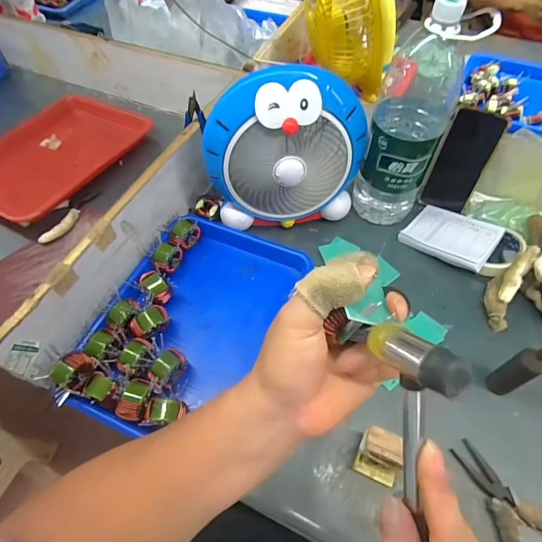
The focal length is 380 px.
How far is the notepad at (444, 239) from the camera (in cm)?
61.3
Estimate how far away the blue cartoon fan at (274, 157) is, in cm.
56.3
